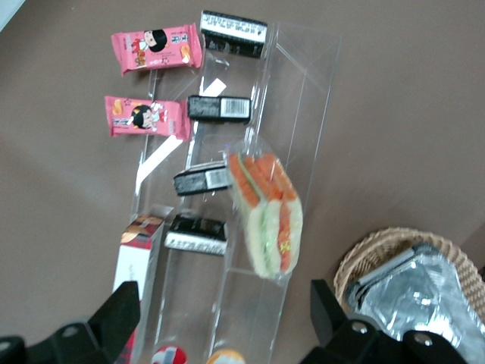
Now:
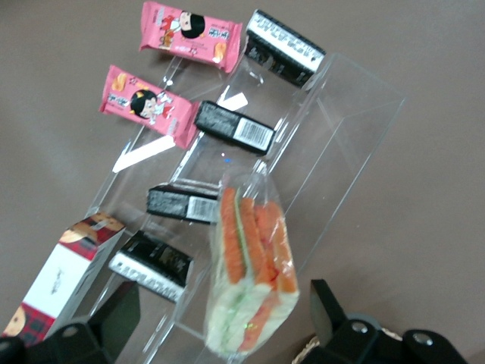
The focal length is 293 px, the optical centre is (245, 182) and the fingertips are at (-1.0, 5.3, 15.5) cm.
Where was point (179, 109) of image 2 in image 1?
[172, 111]
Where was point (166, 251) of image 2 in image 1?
[202, 222]
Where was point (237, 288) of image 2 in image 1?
[258, 210]
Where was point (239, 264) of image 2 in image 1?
[254, 196]
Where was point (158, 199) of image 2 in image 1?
[182, 183]
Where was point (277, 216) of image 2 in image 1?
[273, 160]
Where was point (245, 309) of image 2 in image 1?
[270, 226]
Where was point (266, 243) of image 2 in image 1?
[269, 179]
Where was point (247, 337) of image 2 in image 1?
[282, 254]
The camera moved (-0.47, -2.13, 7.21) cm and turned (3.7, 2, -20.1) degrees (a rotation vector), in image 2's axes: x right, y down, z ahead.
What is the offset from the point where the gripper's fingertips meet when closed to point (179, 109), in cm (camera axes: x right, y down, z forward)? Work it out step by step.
In image 1: (172, 111)
Lens distortion: small
With the camera's turn undone = (172, 111) rotated by (-3.7, -2, 20.1) degrees = (188, 108)
Parallax in x = 188 - 179 = 9 px, too small to triangulate
Estimated depth: about 34.1 cm
Right of the camera = (x - centre x) * depth / focal length = (179 - 245) * 34.1 / 293 = -7.7 cm
Down from the camera = (y - centre y) * depth / focal length = (109 - 182) * 34.1 / 293 = -8.5 cm
From the fingertips = (right, down, depth) - fingertips = (-7.7, -8.5, 34.1) - (-1.0, 5.3, 15.5) = (-6.7, -13.8, 18.6) cm
Between the fingers? no
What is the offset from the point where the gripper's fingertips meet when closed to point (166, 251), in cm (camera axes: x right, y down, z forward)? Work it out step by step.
In image 1: (202, 222)
Lens distortion: small
With the camera's turn undone = (202, 222) rotated by (-3.7, -2, 20.1) degrees = (177, 222)
Parallax in y = 222 - 251 = -29 px
Pixels from centre = 222 - 182 = 40 px
Depth = (focal length * move down - pixels from centre * move ahead) / parallax = (293 * (-2.13) - 40 * 7.21) / (-29) = (-624.09 - 288.4) / (-29) = -912.49 / (-29) = 31.5 cm
Right of the camera = (x - centre x) * depth / focal length = (166 - 245) * 31.5 / 293 = -8.5 cm
Down from the camera = (y - centre y) * depth / focal length = (251 - 182) * 31.5 / 293 = 7.4 cm
From the fingertips = (right, down, depth) - fingertips = (-8.5, 7.4, 31.5) - (-1.0, 5.3, 15.5) = (-7.5, 2.1, 16.0) cm
Between the fingers? no
